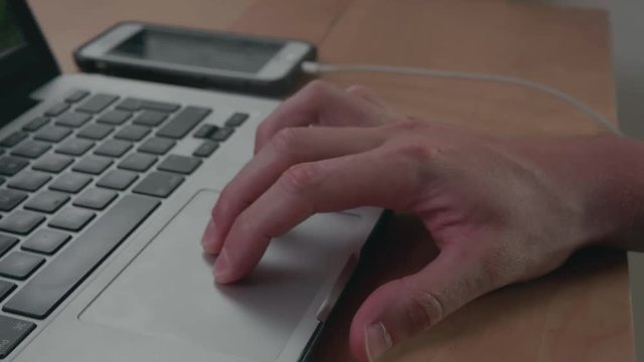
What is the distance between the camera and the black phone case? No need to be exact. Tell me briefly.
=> 560 millimetres or so.
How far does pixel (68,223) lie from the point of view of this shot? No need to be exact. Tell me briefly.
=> Somewhere near 445 millimetres.
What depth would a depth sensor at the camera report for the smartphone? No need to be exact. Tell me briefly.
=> I'd say 580 millimetres.
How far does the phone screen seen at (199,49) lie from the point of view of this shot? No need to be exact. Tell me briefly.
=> Close to 590 millimetres.
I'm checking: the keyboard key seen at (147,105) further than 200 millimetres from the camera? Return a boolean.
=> True
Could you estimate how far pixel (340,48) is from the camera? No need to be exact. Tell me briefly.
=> It's roughly 616 millimetres from the lens.
